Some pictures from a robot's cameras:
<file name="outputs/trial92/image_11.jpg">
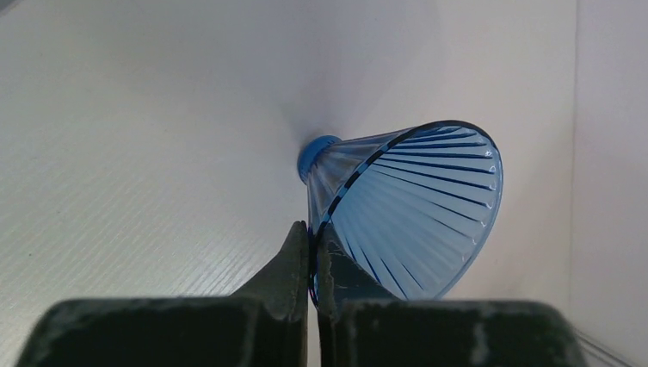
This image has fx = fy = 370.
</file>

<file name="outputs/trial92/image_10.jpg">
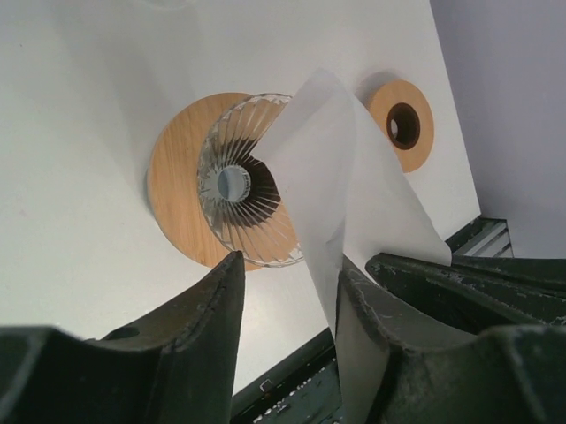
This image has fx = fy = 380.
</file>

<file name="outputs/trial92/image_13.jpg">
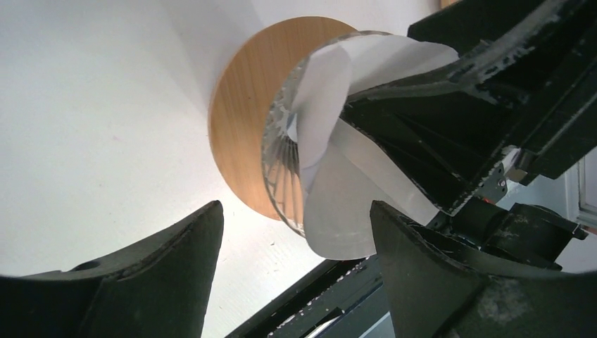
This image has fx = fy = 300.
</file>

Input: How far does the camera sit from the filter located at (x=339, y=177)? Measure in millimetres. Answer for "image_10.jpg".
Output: 142
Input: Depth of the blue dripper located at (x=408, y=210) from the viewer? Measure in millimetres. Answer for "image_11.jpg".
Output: 179
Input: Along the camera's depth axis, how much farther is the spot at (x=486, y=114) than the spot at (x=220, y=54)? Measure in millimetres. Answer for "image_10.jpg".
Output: 214
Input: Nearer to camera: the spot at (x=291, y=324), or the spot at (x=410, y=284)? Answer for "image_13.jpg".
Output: spot at (x=410, y=284)
